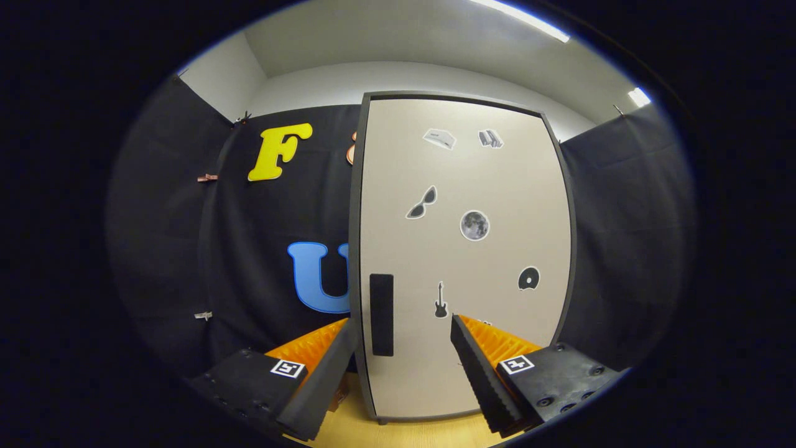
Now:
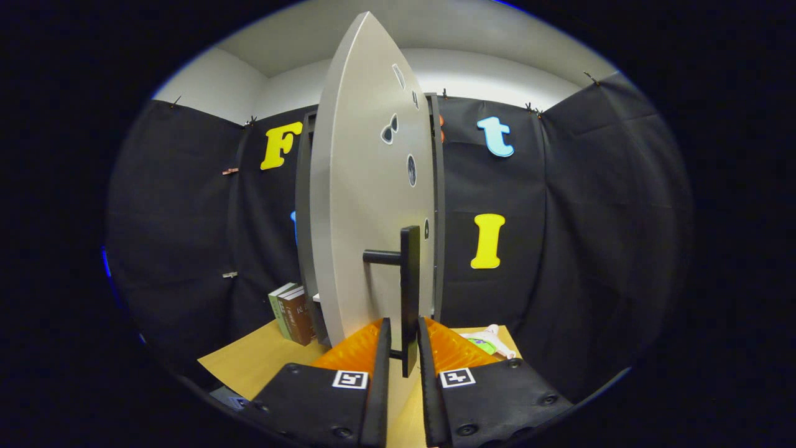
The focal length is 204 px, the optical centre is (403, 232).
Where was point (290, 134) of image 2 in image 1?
[293, 138]
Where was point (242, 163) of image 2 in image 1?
[224, 169]
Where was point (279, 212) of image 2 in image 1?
[270, 240]
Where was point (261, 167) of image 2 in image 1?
[249, 177]
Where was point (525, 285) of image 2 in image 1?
hidden
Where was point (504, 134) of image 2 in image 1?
hidden
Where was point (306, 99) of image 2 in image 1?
[310, 101]
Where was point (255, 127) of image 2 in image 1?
[247, 125]
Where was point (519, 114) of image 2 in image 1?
hidden
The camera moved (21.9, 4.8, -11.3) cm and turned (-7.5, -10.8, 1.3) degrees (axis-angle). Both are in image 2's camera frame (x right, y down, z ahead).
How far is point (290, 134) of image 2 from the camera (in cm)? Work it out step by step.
Match in image 1: (293, 138)
Lens distortion: too large to triangulate
Estimated depth ≈ 78.1 cm
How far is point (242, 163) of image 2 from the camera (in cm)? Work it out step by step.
Match in image 1: (224, 169)
Lens distortion: too large to triangulate
Estimated depth ≈ 82.4 cm
